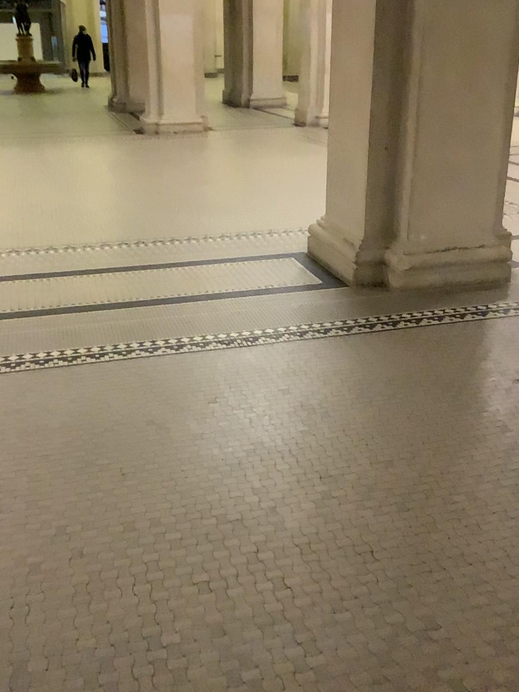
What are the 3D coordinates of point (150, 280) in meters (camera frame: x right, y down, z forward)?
(-0.65, -0.39, 4.48)

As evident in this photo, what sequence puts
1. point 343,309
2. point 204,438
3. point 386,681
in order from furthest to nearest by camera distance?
point 343,309, point 204,438, point 386,681

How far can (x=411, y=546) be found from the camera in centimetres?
220

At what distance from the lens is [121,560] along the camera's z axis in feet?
6.97

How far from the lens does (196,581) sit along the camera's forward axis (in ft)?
6.72

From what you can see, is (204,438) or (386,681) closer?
(386,681)

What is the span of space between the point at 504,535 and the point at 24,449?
1.59 meters

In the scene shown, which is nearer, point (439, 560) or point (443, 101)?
point (439, 560)

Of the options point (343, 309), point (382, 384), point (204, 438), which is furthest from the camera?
point (343, 309)

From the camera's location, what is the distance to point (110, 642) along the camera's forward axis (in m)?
1.84

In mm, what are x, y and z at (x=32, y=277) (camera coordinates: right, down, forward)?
(-1361, -410, 4490)

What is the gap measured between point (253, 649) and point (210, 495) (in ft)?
2.15

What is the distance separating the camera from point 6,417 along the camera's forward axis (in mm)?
2894

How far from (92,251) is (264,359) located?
194 centimetres

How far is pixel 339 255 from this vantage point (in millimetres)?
4536

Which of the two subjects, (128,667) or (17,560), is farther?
(17,560)

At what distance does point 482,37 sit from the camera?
3999 millimetres

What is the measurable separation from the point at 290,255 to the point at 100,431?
2.44 m

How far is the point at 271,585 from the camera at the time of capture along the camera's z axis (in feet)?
6.69

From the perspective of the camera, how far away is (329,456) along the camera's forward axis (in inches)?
104

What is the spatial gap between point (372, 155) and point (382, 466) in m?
2.28

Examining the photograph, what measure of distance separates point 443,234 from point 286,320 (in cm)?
117

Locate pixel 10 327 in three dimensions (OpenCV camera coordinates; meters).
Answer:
(-1.25, -0.09, 3.77)
